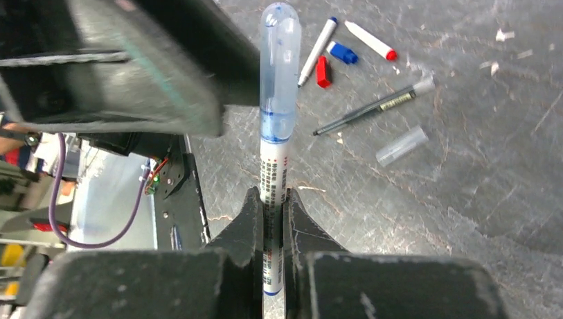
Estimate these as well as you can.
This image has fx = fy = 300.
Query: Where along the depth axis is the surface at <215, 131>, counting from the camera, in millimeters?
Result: Looks like 91 millimetres.
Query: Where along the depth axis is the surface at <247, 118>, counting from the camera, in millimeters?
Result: Looks like 401 millimetres.
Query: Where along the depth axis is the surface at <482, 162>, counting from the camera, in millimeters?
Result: Looks like 199 millimetres.
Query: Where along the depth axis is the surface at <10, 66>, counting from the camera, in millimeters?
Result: Looks like 99 millimetres.
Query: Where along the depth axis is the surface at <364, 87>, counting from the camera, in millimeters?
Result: Looks like 284 millimetres.
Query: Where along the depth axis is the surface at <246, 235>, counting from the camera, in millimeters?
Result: Looks like 89 millimetres.
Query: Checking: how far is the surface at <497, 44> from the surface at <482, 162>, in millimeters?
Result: It's about 89 millimetres.
